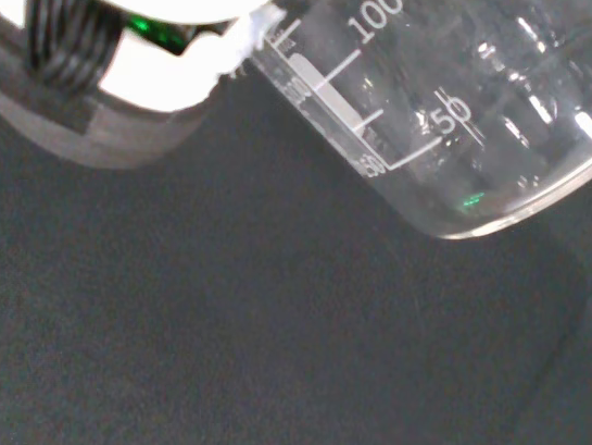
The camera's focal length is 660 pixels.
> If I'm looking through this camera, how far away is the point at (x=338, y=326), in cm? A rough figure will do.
Looks like 28 centimeters.
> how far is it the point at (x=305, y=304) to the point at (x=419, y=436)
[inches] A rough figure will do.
About 3 inches apart.
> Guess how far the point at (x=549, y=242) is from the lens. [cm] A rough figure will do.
32 centimeters.
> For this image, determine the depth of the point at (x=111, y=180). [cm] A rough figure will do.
24 centimeters or so.
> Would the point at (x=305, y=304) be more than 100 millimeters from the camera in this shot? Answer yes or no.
yes
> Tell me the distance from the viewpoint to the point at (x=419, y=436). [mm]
294 millimeters from the camera.
